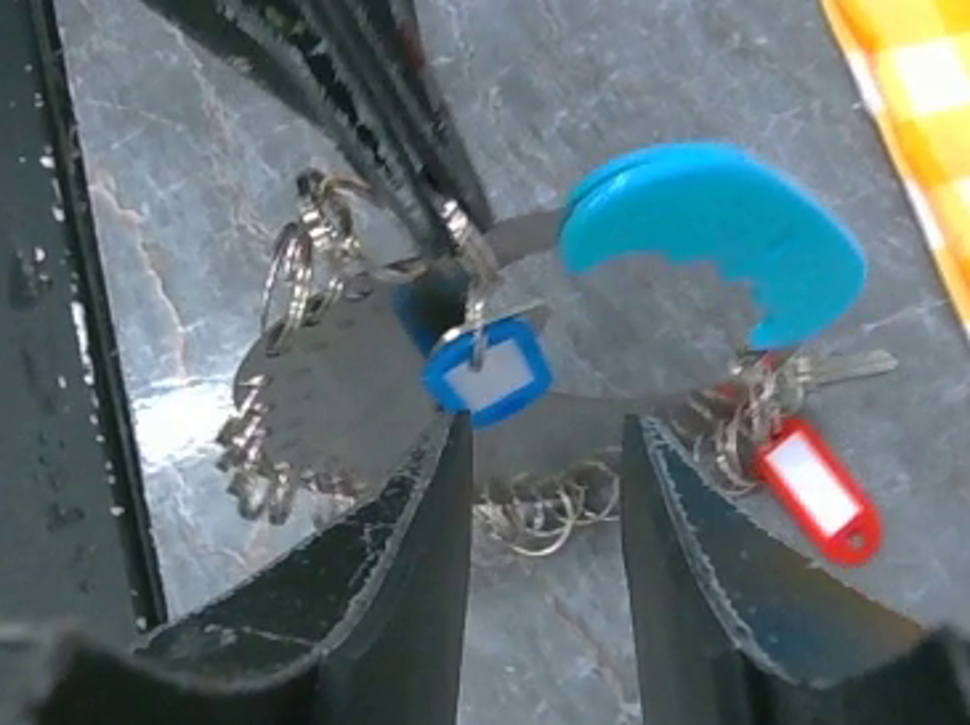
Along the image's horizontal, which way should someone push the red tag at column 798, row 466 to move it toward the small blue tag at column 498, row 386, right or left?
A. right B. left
B
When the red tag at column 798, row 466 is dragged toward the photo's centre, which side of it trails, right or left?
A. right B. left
A
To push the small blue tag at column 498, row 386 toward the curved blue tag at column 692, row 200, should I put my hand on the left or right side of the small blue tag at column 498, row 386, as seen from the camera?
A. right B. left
B
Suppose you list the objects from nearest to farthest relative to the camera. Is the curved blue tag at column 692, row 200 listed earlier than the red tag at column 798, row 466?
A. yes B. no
A
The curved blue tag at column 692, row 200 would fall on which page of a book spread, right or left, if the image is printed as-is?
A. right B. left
A
